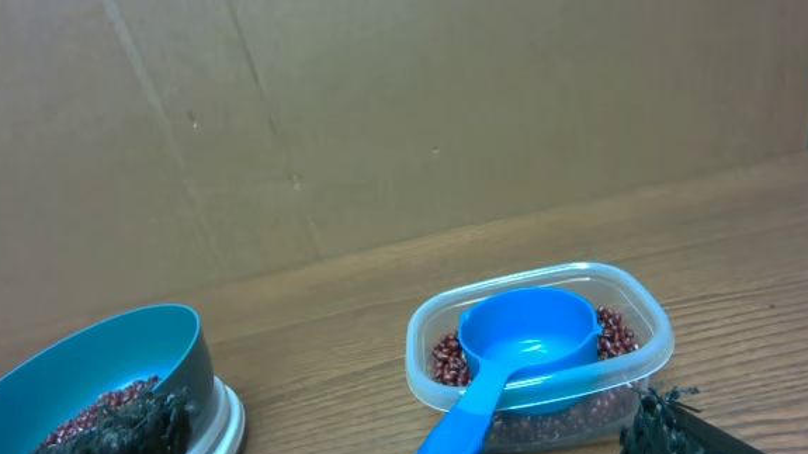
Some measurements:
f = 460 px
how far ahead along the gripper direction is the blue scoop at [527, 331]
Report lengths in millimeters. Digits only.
209
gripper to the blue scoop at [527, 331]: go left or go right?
right
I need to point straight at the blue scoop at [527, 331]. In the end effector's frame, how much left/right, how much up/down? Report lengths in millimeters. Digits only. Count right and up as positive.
82, -121
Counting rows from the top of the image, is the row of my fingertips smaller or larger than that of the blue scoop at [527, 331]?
larger
